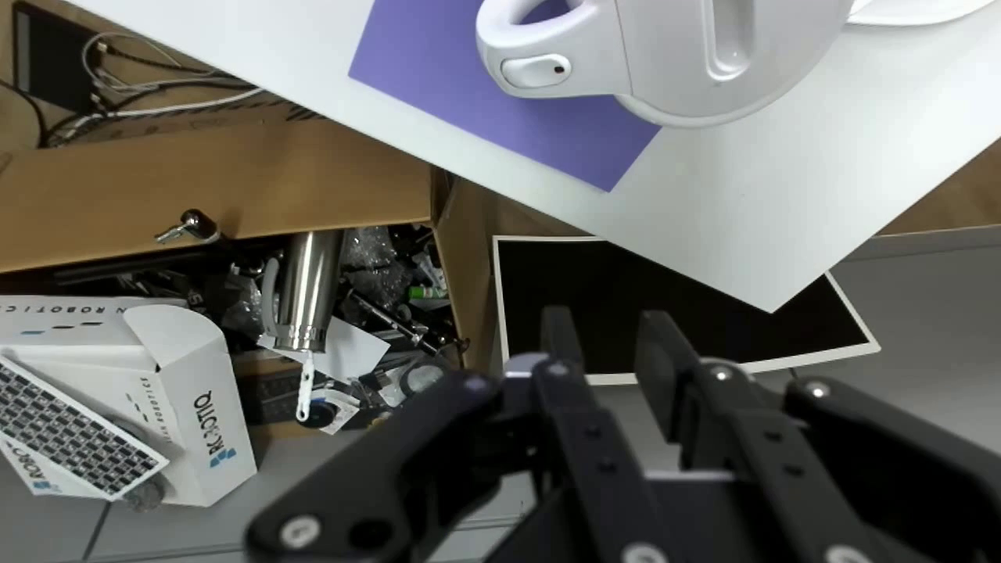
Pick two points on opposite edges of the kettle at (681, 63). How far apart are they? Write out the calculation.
Actual span ~ 16.5 cm
Opposite edges: (483, 63), (816, 63)
Span in the image = 816 - 483 = 333 px
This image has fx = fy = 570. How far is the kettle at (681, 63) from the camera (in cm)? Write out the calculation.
Distance = focal length * actual span / span in the image = 570 * 16.5 / 333 = 28.2 cm
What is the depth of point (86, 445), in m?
0.96
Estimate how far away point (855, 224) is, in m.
0.60
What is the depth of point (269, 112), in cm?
120.3
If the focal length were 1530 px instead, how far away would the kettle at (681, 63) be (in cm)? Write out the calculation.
Distance = focal length * actual span / span in the image = 1530 * 16.5 / 333 = 75.8 cm
